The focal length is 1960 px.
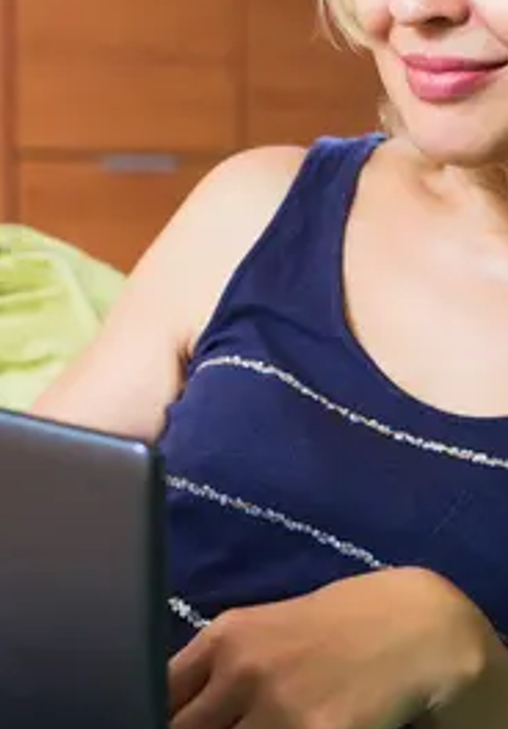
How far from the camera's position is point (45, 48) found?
11.4 feet

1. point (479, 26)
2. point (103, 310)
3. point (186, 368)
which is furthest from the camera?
point (103, 310)

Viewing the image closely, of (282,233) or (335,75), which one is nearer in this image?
(282,233)

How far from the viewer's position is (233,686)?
0.80m

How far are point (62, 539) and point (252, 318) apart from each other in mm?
538

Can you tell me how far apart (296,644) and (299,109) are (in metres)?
3.07

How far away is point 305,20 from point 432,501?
284 cm

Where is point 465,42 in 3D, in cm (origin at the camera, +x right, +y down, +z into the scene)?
(11, -17, 103)

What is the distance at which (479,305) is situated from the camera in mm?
1109

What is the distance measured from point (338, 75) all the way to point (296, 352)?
280 centimetres

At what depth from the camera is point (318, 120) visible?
3852mm

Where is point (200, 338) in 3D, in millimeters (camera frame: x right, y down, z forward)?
(-32, -16, 1189)

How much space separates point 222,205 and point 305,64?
8.64 feet

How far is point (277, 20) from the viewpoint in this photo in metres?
3.75

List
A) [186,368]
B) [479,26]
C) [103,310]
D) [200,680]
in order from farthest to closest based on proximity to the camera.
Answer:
[103,310], [186,368], [479,26], [200,680]

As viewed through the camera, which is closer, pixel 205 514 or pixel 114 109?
pixel 205 514

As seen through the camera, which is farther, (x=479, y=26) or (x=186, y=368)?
(x=186, y=368)

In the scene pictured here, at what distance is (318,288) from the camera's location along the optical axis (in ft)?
3.74

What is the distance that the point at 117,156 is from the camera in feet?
11.7

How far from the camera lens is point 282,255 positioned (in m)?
1.17

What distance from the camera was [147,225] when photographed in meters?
3.61

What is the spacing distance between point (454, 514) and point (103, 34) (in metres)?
2.64

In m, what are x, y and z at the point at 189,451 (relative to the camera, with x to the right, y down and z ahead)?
(-0.04, 0.05, 1.10)
